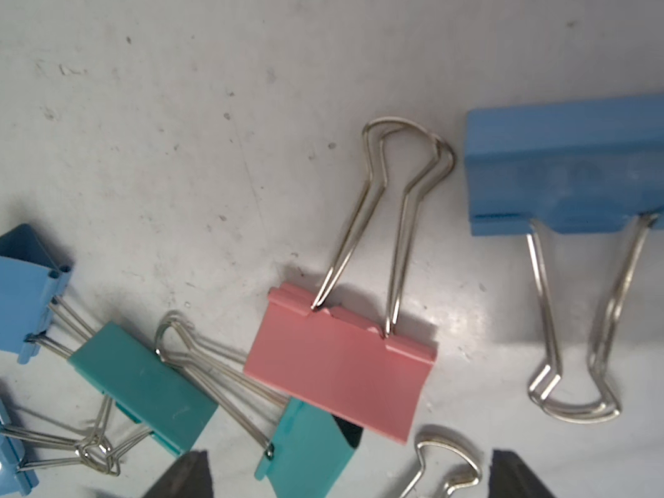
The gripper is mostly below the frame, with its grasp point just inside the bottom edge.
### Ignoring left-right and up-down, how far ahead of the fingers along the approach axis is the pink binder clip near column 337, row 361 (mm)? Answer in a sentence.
In the pointing direction, the distance still to close between the jaws and the pink binder clip near column 337, row 361 is 30 mm.

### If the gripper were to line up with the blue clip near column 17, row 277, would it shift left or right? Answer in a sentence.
For alignment with the blue clip near column 17, row 277, the direction of travel is left.

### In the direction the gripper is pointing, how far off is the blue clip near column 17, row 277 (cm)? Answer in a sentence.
Projected onto the approach axis, the distance from the fingertips to the blue clip near column 17, row 277 comes to 6.3 cm.

